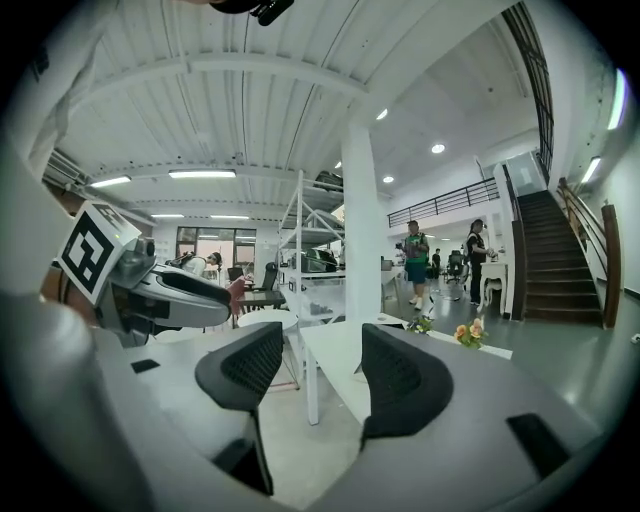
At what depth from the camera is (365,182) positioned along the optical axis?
1.331 m

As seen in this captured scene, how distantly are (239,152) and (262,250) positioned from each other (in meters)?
3.873

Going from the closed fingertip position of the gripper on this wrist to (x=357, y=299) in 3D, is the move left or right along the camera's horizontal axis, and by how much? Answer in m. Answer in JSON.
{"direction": "right", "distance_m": 0.315}

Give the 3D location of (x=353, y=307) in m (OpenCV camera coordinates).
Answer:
(0.287, 0.492, 1.276)

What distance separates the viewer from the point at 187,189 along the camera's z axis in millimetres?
3069

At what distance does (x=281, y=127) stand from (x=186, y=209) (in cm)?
435.4

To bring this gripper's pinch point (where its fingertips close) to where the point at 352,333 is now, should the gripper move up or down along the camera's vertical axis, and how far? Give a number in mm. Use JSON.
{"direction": "down", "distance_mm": 366}

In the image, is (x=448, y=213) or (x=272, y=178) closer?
(x=272, y=178)

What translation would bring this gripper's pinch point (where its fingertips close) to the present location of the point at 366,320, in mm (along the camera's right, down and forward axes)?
(293, 379, 776)

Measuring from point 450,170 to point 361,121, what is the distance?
19.029 ft

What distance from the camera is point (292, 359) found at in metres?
1.477

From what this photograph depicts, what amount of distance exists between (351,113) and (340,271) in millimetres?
1720

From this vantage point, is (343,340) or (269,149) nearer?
(343,340)

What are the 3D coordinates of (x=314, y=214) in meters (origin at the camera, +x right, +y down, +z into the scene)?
(-0.061, -0.355, 1.417)

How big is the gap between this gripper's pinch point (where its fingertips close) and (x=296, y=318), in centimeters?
126.0

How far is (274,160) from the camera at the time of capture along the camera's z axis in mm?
2381

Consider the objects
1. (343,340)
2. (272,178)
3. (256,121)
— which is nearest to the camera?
(343,340)

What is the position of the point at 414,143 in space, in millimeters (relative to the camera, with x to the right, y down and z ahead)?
(3067, -3553, 3883)

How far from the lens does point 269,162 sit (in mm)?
2421

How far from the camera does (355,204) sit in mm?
1288

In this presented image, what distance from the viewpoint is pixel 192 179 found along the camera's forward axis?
2.685 metres

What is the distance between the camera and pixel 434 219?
5.269 metres

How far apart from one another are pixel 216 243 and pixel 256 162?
444.4 centimetres

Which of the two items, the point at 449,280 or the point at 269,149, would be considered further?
the point at 449,280

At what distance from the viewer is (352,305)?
4.218 ft

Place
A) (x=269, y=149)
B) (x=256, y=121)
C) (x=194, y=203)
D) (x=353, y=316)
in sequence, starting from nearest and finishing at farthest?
1. (x=353, y=316)
2. (x=256, y=121)
3. (x=269, y=149)
4. (x=194, y=203)

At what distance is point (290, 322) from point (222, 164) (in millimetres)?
2915
